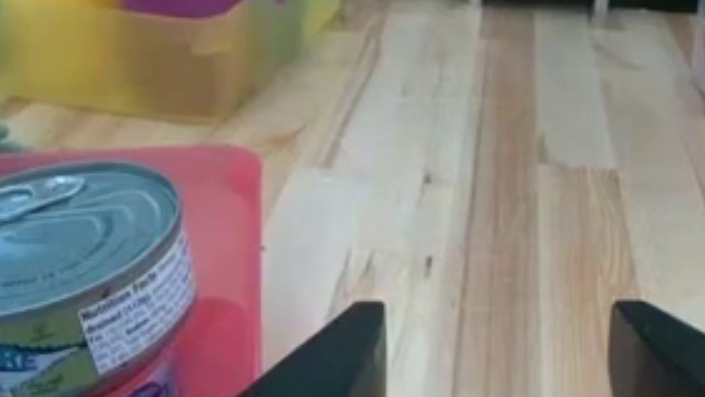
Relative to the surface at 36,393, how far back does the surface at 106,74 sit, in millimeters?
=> That's about 267 millimeters.
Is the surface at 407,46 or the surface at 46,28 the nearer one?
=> The closer one is the surface at 46,28.
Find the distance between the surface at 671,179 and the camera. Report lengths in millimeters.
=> Depth: 436 millimeters.
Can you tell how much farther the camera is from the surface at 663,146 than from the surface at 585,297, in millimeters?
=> The surface at 663,146 sits 117 millimeters further back.
